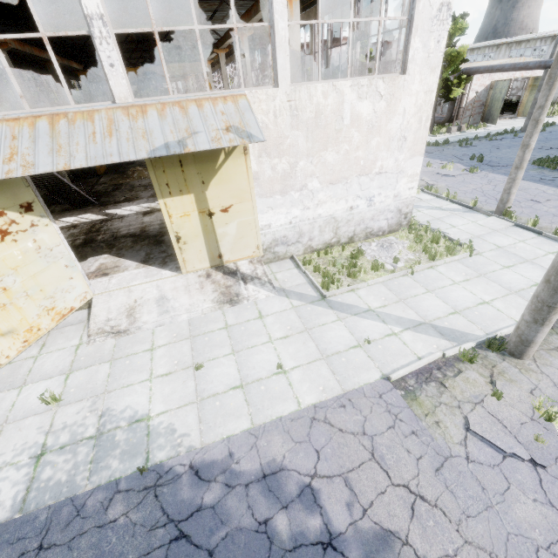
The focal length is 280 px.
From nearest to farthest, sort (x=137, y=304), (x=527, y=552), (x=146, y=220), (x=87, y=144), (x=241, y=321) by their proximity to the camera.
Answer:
1. (x=527, y=552)
2. (x=87, y=144)
3. (x=241, y=321)
4. (x=137, y=304)
5. (x=146, y=220)

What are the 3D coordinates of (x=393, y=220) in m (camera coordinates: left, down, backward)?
(-4.64, -2.38, -11.29)

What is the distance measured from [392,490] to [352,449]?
2.63ft

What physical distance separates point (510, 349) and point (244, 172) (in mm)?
8163

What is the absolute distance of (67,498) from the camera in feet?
15.5

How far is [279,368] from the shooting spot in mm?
6531

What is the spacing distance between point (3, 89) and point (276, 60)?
22.4m

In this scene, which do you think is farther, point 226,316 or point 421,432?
point 226,316

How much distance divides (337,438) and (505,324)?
5328mm

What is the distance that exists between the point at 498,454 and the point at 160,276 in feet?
31.5

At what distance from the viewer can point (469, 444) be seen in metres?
4.90

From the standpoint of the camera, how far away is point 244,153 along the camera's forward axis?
8141 mm

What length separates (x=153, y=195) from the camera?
1745 cm

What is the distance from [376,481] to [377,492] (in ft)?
0.47

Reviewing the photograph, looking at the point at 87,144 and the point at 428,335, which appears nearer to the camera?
the point at 87,144

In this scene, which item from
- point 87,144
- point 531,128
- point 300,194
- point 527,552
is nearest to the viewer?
point 527,552

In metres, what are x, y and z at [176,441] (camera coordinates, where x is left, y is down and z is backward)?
(1.97, 3.12, -5.35)

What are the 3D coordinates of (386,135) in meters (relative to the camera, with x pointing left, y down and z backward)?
(-3.59, -4.78, -9.30)

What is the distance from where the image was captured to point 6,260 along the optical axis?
6.58 metres

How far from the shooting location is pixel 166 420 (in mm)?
5711

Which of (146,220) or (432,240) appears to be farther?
(146,220)

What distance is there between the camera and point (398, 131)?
9.35 meters

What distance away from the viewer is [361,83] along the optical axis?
819 cm
